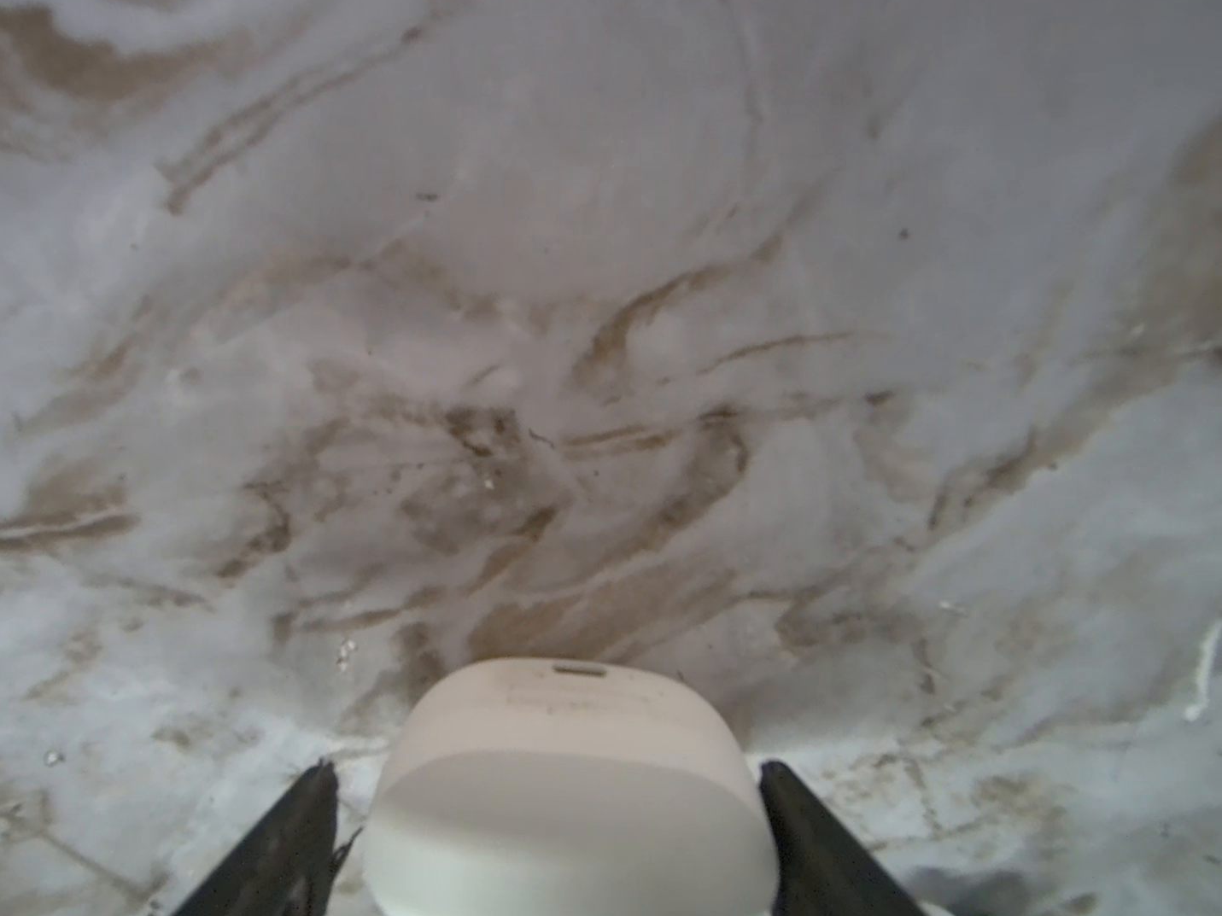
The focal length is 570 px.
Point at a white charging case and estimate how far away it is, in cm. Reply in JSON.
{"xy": [647, 891], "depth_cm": 7.1}
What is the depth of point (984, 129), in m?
0.07
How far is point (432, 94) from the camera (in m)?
0.07
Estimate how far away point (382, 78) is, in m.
0.07
